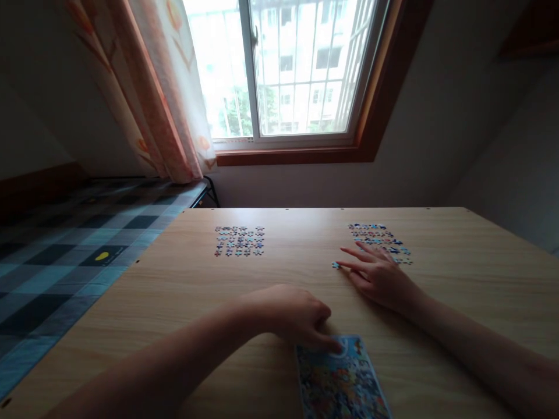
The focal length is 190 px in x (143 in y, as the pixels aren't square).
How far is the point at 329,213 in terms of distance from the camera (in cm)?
60.6

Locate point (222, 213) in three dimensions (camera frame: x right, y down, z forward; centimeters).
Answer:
(-18.8, 1.8, 59.7)

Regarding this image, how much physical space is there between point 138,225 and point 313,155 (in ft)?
3.299

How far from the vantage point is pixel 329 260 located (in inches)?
16.35

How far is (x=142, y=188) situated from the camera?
1015 millimetres

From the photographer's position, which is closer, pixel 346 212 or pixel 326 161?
pixel 346 212

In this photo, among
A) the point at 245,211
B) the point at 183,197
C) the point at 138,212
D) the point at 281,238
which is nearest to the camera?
the point at 281,238

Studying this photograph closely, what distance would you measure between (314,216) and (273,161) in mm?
691

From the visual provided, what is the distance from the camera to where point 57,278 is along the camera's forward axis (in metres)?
0.473

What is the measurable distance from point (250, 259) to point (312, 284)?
146mm

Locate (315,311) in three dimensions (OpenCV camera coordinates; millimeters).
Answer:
(47, 180, 251)

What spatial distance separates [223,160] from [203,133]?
0.207 m

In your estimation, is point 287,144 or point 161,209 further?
point 287,144

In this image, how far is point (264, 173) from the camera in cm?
117.8

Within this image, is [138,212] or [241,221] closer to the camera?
[241,221]

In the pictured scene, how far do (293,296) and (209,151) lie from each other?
1089mm

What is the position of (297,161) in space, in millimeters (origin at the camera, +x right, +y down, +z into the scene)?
(104, -377, 1130)

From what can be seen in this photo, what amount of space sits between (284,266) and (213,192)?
99.2cm

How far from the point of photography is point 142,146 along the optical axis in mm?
947

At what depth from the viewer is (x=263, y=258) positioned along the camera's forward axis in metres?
0.420

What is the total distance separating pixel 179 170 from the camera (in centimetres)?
96.0

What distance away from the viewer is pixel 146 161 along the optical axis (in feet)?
3.295

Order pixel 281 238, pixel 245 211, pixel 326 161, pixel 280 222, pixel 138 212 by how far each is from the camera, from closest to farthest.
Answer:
pixel 281 238 < pixel 280 222 < pixel 245 211 < pixel 138 212 < pixel 326 161
